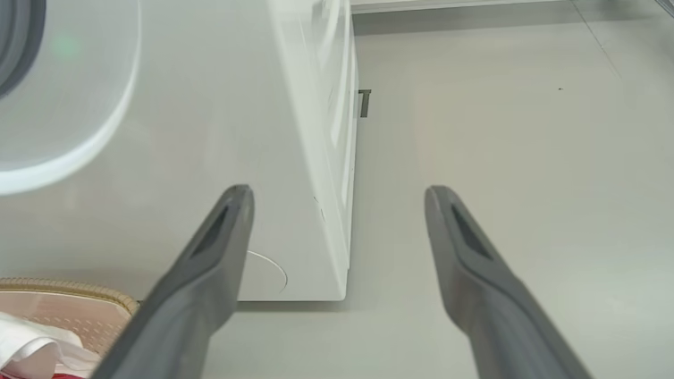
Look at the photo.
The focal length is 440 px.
Work out whether the spot at pixel (294, 9) or the spot at pixel (511, 325) is the more distant one. Return JSON.

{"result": "spot at pixel (294, 9)"}

Could you work out the distance between the spot at pixel (294, 9) and the grey gasket at (10, 17), in meters? Return JSON.

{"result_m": 0.168}

Need to know if the spot at pixel (48, 250) is further from the camera than the grey gasket at (10, 17). Return JSON.

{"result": true}

What's the distance from my viewpoint to the spot at pixel (350, 298), in meters? Return JSON.

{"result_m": 0.481}

Compute the norm of the vector from the spot at pixel (511, 325) to the spot at pixel (669, 173). [meters] Return JSON.

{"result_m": 0.613}

Which object has the greater depth, the spot at pixel (225, 167) or the spot at pixel (669, 173)? Return JSON.

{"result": "spot at pixel (669, 173)"}

In this picture, how far from the camera is the spot at pixel (4, 128), in meters? Return JSON.

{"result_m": 0.313}

